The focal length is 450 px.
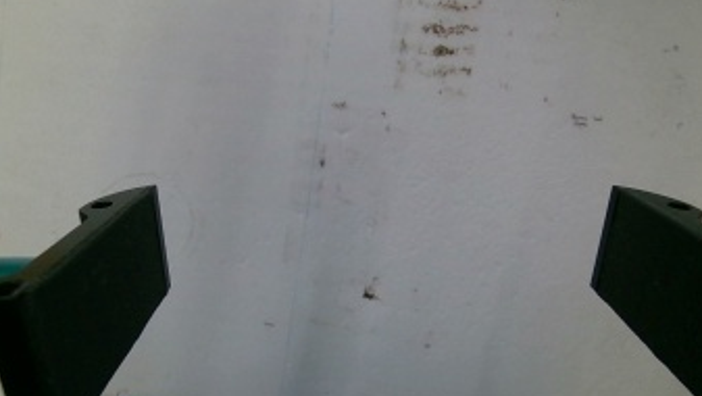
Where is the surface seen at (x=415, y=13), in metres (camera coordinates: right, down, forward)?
(0.034, -0.097, 0.237)

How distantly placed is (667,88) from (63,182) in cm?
32.9

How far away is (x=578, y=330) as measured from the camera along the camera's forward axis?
0.248 meters

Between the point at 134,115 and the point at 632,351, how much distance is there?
0.300 meters

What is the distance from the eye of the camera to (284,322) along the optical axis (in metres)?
0.250

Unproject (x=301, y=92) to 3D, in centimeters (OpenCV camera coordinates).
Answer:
(-2.7, -5.6, 24.1)

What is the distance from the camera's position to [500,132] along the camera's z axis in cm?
24.1

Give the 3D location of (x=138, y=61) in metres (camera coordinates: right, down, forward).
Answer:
(-0.116, -0.074, 0.241)

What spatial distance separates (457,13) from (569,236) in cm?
13.3

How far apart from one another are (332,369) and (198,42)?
19.3 centimetres

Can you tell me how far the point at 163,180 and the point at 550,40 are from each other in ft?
0.722

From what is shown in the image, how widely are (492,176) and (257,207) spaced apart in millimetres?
128

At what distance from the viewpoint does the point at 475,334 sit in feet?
0.818

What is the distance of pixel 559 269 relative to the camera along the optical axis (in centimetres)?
24.6

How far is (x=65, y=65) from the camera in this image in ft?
0.793

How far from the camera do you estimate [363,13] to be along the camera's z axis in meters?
0.237

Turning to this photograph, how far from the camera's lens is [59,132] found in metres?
0.245

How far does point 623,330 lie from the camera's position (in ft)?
0.814
